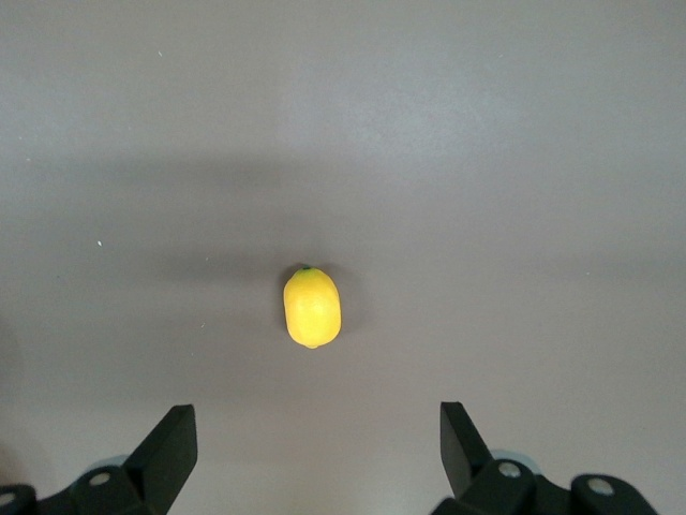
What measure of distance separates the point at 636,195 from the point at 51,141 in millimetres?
642

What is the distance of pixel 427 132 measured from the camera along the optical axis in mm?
441

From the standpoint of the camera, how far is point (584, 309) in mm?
502

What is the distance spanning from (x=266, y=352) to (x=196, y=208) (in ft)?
0.618

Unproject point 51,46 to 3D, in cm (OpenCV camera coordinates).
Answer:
(-29.1, -21.1, 40.8)

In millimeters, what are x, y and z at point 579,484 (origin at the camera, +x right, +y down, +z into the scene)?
(55, 53, 97)

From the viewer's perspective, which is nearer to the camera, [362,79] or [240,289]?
[362,79]

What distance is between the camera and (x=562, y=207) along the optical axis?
46.7 cm

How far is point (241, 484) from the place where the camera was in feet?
1.825

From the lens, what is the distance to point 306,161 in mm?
445

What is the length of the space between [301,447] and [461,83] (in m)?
0.480

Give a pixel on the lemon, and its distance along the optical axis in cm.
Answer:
(313, 307), 43.1 cm

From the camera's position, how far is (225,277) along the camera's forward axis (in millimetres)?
477

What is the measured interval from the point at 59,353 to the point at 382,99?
0.480 metres

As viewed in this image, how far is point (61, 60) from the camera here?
41.2cm

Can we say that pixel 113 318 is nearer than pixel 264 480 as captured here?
Yes

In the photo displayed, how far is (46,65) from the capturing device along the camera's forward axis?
0.412 meters

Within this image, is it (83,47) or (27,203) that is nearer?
(83,47)
